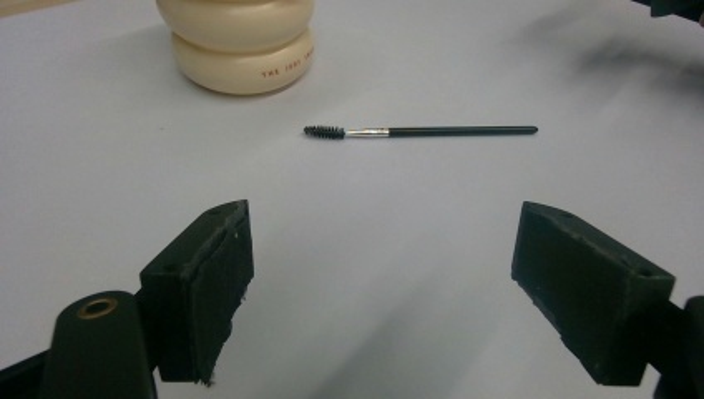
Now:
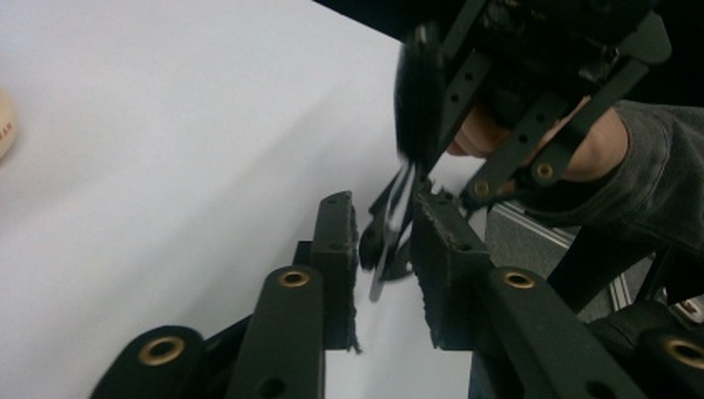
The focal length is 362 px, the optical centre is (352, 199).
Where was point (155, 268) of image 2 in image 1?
[399, 162]
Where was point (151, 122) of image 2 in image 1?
[392, 61]
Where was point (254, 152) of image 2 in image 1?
[475, 91]
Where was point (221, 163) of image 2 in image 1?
[447, 97]
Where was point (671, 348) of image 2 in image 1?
on the gripper
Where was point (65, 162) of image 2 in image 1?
[336, 82]
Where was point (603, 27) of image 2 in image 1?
moved
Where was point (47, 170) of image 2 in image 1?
[326, 86]
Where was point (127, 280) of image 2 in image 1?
[380, 165]
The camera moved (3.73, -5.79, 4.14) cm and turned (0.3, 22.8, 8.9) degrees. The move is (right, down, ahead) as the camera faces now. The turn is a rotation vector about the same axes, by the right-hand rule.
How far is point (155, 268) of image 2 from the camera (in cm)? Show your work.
In image 1: (399, 162)
Lens distortion: small
With the camera's turn undone = (399, 162) rotated by (-0.3, -22.8, -8.9) degrees = (246, 167)
Disparity in y = 167 - 268 = -101 px
Pixels from centre = 167 - 199 = -32 px
Depth = (focal length × move down - pixels from centre × move ahead) / disparity = (362 × (-5.79) - (-32) × 4.14) / (-101) = (-2095.98 - (-132.48)) / (-101) = -1963.5 / (-101) = 19.4 cm
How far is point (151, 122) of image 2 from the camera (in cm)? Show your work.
In image 1: (392, 61)
Lens distortion: small
With the camera's turn undone = (392, 61) rotated by (-0.3, -22.8, -8.9) degrees = (222, 63)
Disparity in x = 222 - 151 = 71 px
Pixels from centre = 222 - 352 = -130 px
Depth = (focal length × move right - pixels from centre × move ahead) / disparity = (362 × 3.73 - (-130) × 4.14) / 71 = (1350.26 - (-538.2)) / 71 = 1888.46 / 71 = 26.6 cm
